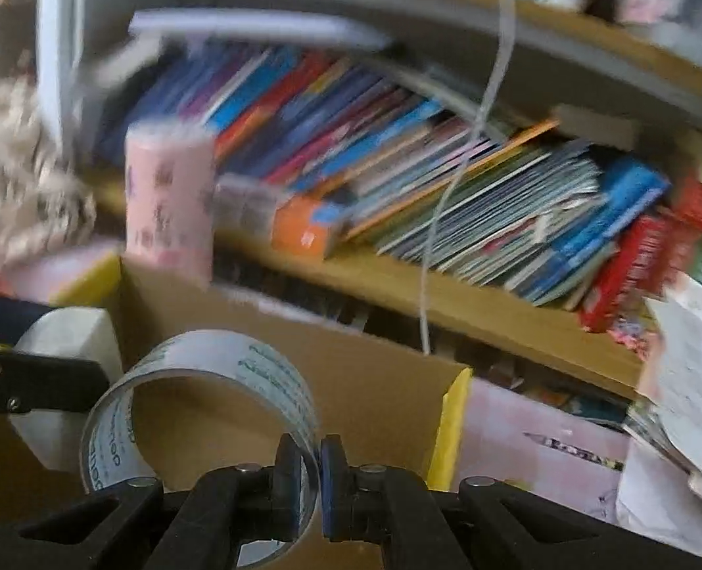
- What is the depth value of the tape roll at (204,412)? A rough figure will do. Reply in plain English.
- 35 cm or so.
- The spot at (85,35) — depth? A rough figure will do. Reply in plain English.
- The spot at (85,35) sits about 47 cm away.
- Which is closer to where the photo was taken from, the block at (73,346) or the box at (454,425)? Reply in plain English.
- The block is in front.
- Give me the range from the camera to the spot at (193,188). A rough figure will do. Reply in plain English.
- Depth: 40 cm.
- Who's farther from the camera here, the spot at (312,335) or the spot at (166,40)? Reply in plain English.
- The spot at (166,40) is further.
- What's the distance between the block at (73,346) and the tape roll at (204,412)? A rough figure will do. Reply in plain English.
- It comes to 21 cm.
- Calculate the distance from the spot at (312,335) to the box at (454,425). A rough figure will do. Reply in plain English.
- I'd say 10 cm.
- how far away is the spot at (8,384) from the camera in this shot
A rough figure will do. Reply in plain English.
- I'd estimate 11 cm.
